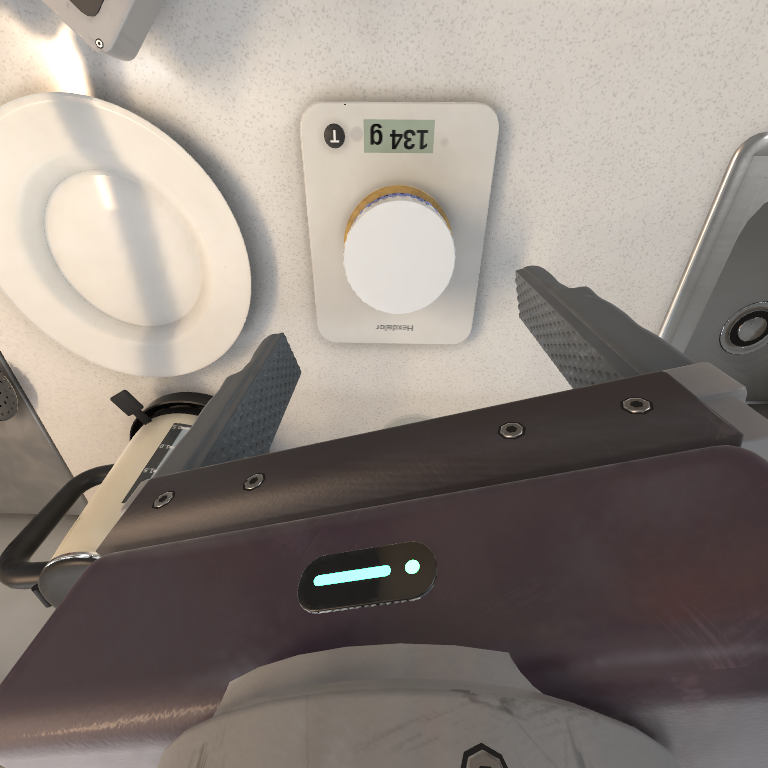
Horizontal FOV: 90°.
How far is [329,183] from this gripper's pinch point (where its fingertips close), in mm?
231

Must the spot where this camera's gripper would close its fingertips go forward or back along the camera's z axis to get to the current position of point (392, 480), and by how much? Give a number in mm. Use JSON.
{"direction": "back", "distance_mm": 118}

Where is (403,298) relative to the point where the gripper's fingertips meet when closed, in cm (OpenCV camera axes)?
(0.9, -4.4, 13.7)

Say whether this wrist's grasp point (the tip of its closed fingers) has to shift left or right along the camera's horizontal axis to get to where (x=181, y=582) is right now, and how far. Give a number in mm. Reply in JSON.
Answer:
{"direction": "left", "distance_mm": 39}

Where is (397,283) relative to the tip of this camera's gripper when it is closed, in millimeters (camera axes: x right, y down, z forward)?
(4, -55, 131)

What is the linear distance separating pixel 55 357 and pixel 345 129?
43.9cm

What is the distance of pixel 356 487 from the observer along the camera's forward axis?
6.6 cm

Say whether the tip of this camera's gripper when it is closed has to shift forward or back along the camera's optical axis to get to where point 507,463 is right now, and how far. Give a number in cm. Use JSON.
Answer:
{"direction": "back", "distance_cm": 12.2}

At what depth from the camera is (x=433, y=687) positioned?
0.03 meters

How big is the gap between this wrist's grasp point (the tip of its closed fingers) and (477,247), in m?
0.23

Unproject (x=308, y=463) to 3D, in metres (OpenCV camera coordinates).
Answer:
(-0.015, 0.016, 0.076)

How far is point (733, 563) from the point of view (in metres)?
0.04

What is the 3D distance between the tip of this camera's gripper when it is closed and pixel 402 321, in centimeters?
23.4

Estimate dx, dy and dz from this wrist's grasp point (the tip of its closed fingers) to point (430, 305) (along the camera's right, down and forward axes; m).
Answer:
(0.042, -0.055, 0.220)

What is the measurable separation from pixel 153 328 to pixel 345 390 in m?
0.23

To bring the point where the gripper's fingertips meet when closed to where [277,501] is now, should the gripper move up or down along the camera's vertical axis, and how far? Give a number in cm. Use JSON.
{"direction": "down", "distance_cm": 5.0}

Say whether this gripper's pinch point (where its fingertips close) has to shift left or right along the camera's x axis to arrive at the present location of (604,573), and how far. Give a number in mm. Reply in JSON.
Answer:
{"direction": "right", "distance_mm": 17}

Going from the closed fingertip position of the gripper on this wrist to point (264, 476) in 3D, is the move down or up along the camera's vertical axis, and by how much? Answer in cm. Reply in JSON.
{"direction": "down", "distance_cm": 4.7}

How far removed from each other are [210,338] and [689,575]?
0.45m

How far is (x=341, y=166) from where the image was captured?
13.32 inches
